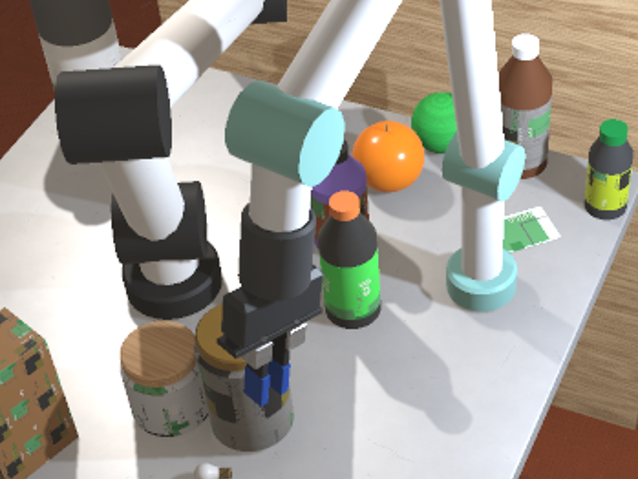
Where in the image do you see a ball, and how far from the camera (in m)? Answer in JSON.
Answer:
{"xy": [435, 121], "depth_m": 1.586}

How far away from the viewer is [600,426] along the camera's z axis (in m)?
2.170

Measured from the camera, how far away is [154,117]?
1.187 m

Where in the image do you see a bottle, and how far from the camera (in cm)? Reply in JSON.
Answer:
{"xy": [527, 103], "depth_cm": 151.4}

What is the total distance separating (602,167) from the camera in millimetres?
1485

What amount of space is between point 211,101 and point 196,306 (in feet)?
1.191

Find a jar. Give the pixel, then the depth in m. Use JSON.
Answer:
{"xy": [163, 379], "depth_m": 1.303}

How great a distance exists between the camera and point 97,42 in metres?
1.593

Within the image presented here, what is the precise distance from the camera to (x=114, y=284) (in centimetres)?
152.5

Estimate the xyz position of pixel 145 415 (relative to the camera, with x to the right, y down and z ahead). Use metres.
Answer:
(-0.172, 0.175, 1.345)

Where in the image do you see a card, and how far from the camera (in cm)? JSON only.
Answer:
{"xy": [527, 229], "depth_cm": 153.6}

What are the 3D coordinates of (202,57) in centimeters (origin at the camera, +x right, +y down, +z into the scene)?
(-11.6, -18.0, 135.6)

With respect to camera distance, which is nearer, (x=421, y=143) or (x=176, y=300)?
(x=176, y=300)

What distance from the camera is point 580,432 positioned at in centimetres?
216.5

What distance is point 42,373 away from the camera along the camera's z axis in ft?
4.231

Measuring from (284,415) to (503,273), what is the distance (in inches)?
11.48

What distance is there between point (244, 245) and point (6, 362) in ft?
1.167

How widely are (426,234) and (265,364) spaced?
50.7cm

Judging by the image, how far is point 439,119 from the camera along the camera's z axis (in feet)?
5.200
